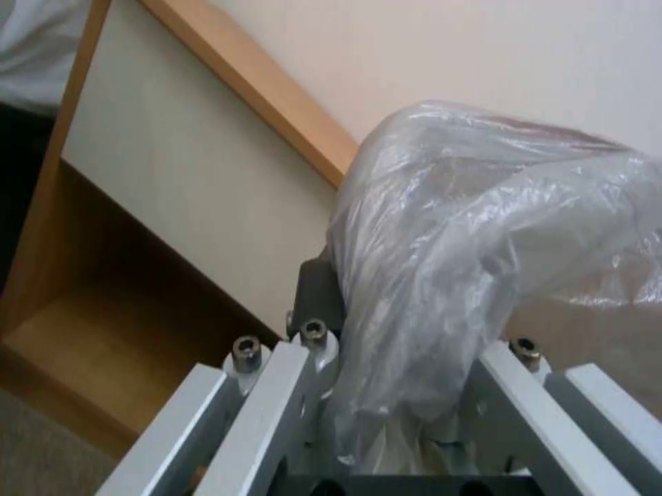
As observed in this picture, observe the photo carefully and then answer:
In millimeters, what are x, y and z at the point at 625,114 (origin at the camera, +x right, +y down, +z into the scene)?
(561, -194, 644)

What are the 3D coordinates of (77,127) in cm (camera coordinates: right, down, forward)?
(-25.1, -9.0, 33.0)

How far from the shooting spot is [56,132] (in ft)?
1.090

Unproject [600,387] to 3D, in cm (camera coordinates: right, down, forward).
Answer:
(6.6, 2.5, 8.2)

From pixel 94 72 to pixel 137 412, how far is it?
334 millimetres

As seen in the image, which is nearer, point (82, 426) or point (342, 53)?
point (82, 426)

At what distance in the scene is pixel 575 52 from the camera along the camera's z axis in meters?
0.617

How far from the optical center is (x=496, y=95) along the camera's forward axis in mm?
639

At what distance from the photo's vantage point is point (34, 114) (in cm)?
37.2

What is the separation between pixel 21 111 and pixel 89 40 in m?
0.125

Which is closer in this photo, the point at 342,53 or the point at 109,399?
the point at 109,399

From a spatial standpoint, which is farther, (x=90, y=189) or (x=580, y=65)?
(x=580, y=65)

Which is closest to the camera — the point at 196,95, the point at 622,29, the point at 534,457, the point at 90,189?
the point at 534,457

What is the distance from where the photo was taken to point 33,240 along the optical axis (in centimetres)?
37.3

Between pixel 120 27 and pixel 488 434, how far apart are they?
369 mm

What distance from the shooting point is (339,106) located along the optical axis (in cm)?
64.6

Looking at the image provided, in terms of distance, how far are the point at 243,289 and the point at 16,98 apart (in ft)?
0.890

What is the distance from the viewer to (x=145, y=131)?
32.9cm

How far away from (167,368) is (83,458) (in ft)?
0.432

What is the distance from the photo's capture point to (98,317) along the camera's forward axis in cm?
51.6

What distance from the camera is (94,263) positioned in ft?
1.763

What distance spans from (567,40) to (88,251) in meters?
0.849

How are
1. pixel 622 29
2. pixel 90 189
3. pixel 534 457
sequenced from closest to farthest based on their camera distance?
pixel 534 457 → pixel 90 189 → pixel 622 29
